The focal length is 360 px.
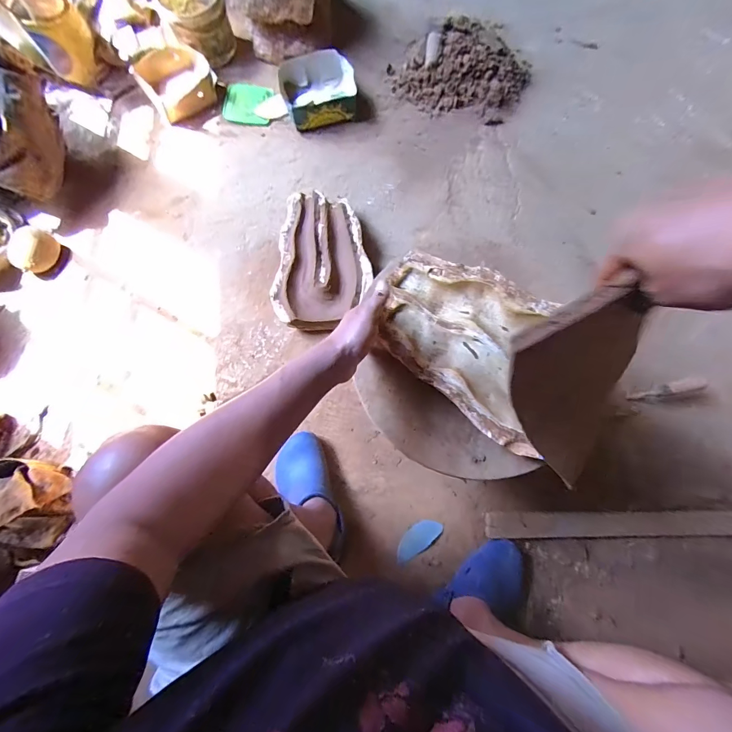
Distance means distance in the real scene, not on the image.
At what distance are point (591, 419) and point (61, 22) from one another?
1460 mm

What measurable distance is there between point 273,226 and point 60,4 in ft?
2.298

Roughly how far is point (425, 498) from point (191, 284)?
0.764 meters

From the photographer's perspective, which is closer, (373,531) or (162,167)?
(373,531)

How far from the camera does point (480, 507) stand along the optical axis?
0.770 m

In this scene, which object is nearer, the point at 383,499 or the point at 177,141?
the point at 383,499

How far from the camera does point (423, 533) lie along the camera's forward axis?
76.8 centimetres

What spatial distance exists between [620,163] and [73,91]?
4.962 feet

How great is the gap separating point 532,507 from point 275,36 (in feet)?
4.487

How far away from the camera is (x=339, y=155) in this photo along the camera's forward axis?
38.77 inches

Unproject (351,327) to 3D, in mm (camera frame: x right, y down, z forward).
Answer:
(-17, -45, 414)

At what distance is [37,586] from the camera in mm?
214

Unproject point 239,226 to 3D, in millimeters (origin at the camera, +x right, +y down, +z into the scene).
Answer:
(-329, -362, 921)

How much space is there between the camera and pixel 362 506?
78.4 cm

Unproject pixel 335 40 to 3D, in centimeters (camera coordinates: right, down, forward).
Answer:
(-9.3, -99.7, 108.9)

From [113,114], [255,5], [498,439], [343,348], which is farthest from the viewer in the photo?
[113,114]

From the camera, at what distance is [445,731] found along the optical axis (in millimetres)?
215

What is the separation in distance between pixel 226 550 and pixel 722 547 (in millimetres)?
1002

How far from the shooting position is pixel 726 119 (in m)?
0.994

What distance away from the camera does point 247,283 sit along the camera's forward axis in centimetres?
89.8

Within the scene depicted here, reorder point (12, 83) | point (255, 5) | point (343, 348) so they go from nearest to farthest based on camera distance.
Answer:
point (343, 348), point (12, 83), point (255, 5)

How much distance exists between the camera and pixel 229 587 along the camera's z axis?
37.4 cm

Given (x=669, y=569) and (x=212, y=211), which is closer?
(x=669, y=569)
